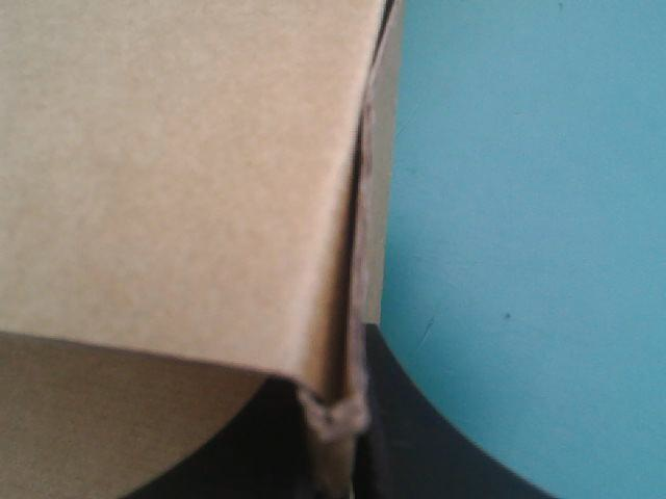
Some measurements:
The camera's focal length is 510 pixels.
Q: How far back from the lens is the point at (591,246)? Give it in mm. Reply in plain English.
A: Looking through the camera, the point at (591,246) is about 253mm away.
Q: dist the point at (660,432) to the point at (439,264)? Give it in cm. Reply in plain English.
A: The distance from the point at (660,432) to the point at (439,264) is 12.2cm.
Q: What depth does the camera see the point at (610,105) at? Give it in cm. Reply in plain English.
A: The z-distance from the camera to the point at (610,105) is 26.6cm.
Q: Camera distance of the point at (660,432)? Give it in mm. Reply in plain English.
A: Measured from the camera, the point at (660,432) is 233mm away.
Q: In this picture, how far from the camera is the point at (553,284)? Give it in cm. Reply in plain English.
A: The estimated depth of the point at (553,284) from the camera is 25.3cm.
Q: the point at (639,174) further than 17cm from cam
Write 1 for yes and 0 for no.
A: 1
